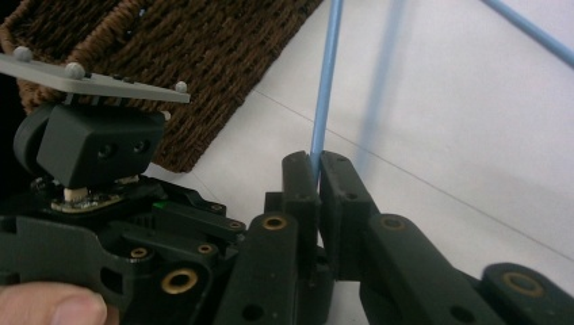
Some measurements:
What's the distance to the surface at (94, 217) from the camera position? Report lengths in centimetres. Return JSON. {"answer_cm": 11.5}
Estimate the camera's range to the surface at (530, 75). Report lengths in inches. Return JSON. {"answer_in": 6.3}
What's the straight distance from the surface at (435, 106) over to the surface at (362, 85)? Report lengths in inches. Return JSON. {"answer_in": 2.1}
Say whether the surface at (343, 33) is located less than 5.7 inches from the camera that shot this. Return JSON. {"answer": false}
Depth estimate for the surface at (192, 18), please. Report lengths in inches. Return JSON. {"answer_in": 8.0}
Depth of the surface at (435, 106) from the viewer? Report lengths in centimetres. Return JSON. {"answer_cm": 17.9}
